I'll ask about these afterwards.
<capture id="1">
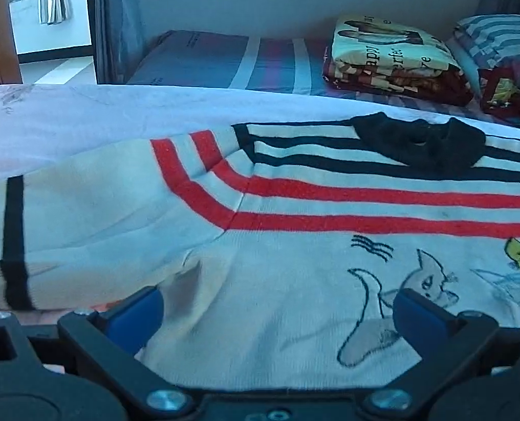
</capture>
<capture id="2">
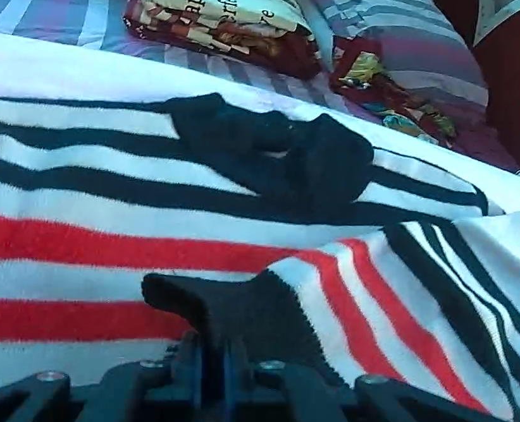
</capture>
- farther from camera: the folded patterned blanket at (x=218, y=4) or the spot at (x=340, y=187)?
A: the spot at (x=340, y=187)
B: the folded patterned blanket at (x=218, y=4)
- B: the folded patterned blanket at (x=218, y=4)
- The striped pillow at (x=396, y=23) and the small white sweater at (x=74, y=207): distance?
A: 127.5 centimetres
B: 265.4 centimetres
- A: 127.5 centimetres
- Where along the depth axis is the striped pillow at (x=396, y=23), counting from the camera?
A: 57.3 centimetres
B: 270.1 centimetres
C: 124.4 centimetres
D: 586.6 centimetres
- C: 124.4 centimetres
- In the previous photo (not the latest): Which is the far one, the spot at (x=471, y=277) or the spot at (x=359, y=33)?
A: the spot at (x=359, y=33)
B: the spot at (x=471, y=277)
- A: the spot at (x=359, y=33)
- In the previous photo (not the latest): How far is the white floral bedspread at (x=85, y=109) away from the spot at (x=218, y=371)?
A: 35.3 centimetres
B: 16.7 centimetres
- A: 35.3 centimetres
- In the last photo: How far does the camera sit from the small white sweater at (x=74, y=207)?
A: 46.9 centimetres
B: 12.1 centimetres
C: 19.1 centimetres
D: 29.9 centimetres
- C: 19.1 centimetres
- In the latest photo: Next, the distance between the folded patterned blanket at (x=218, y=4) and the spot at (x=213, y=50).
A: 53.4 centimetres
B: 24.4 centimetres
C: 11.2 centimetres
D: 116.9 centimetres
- C: 11.2 centimetres
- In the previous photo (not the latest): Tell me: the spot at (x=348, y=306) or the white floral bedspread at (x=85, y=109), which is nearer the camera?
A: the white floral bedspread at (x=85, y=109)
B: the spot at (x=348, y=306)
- B: the spot at (x=348, y=306)
